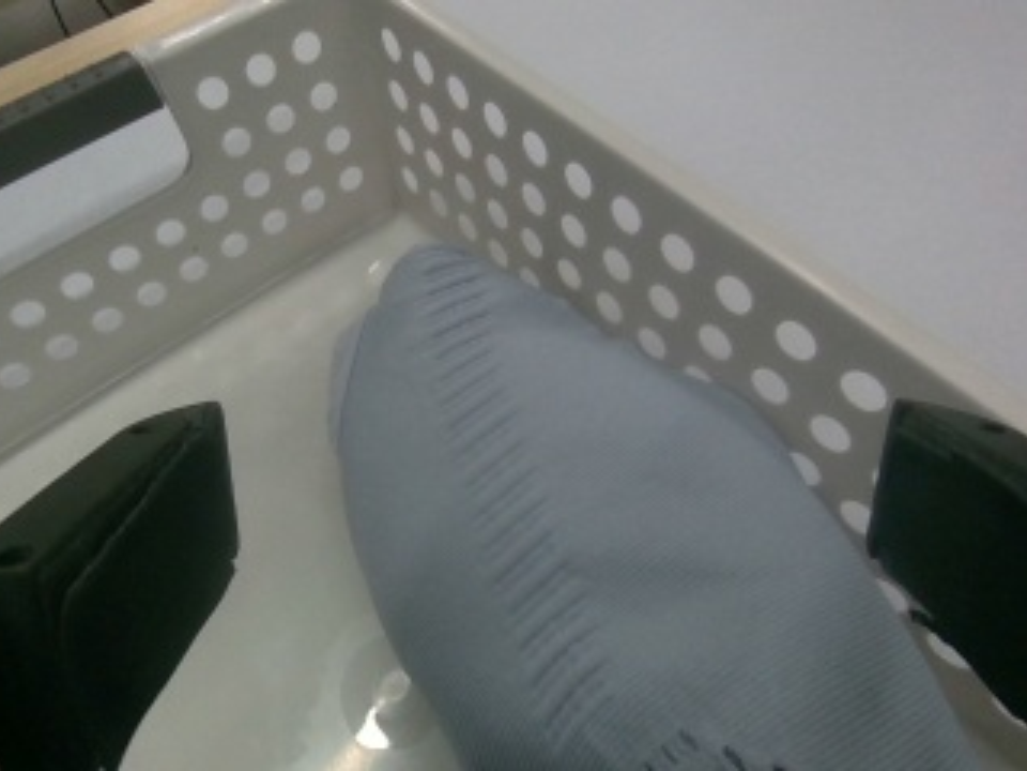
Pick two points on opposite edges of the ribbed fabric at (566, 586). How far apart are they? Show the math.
Actual span ~ 8.5 cm
Endpoints: (416, 680), (785, 452)
Apparent span = sqrt((785 - 416)**2 + (680 - 452)**2) = 434 px
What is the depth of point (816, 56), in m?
0.289
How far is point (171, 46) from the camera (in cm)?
17.6
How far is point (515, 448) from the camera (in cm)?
14.1
